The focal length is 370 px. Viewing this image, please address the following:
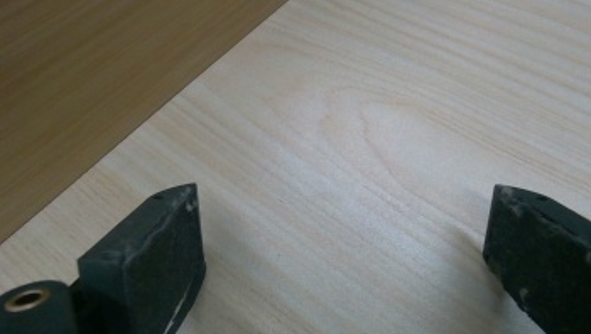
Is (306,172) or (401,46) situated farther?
(401,46)

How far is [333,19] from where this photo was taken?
154 millimetres

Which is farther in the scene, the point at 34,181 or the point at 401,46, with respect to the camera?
the point at 401,46

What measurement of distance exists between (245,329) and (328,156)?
57 mm

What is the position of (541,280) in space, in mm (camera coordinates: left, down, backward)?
(-49, 22, -69)

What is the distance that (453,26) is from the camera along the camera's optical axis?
0.149m

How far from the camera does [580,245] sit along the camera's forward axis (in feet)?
0.198

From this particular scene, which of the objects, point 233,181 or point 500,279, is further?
point 233,181

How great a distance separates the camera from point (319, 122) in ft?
0.414

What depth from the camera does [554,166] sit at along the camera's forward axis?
0.113 meters

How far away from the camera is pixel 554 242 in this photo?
0.215 feet

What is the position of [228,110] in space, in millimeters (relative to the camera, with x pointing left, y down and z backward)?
(23, -20, -130)

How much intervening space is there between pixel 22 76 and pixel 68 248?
4.8 centimetres

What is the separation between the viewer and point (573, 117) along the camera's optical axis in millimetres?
123

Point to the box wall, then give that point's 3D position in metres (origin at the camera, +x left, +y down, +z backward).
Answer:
[80,71], at (0.058, -0.025, -0.101)

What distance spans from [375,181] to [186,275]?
6.2cm

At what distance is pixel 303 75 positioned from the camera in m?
0.138
